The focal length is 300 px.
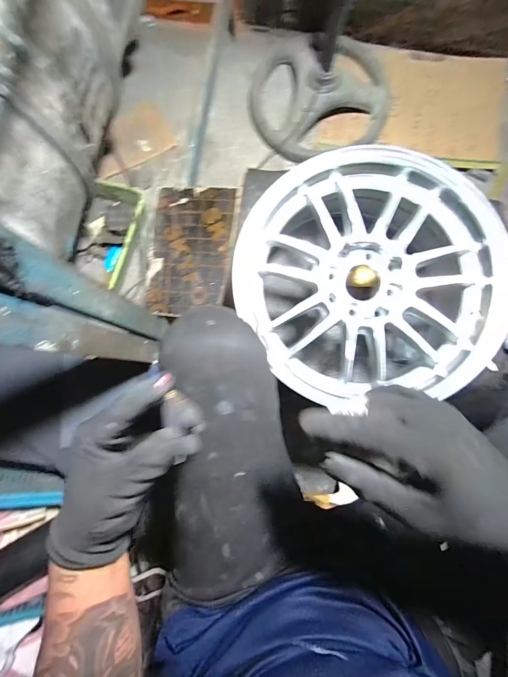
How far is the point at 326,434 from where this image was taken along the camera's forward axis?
208 mm

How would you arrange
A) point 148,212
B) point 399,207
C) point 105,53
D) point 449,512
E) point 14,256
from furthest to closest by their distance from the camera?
1. point 148,212
2. point 105,53
3. point 399,207
4. point 14,256
5. point 449,512

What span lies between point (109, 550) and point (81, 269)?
2.553ft

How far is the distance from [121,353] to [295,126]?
810 millimetres

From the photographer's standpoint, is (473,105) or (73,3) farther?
(473,105)

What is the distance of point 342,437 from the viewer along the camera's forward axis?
7.93 inches

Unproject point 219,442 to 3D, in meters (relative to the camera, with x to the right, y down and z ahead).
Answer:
(-0.034, 0.105, 0.306)

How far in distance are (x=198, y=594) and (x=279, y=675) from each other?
128 millimetres

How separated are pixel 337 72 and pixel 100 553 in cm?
114.1

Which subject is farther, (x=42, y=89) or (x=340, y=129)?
(x=340, y=129)

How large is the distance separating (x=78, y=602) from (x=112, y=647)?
59 mm

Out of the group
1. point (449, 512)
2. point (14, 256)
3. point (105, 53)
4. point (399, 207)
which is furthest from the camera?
point (105, 53)

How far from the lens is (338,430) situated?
20.3 cm

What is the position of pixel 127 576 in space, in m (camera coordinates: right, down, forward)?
(-0.116, 0.218, 0.278)

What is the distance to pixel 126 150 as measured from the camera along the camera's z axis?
3.068 feet

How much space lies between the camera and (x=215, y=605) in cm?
35.7

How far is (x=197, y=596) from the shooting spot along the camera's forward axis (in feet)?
1.208

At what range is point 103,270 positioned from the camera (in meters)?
0.865

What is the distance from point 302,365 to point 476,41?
3.860 ft

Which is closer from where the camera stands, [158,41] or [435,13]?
[435,13]

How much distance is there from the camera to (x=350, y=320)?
1.658 feet

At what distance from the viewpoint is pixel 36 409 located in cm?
61.1

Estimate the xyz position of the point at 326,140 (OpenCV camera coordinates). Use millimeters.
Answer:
(222, -608, 927)
